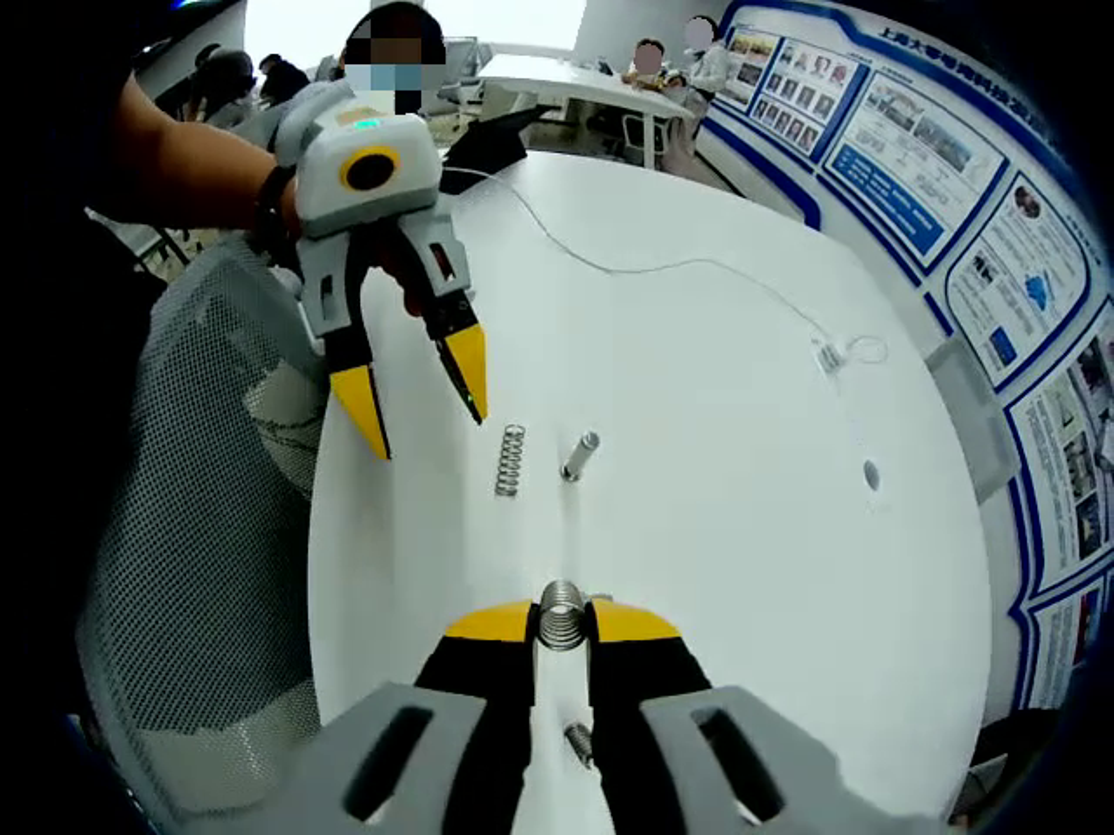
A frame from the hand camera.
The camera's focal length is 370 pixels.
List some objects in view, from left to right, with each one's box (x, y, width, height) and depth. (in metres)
1. white table: [308, 153, 682, 680], 0.306 m
2. metal cylinder: [560, 431, 41, 51], 0.258 m

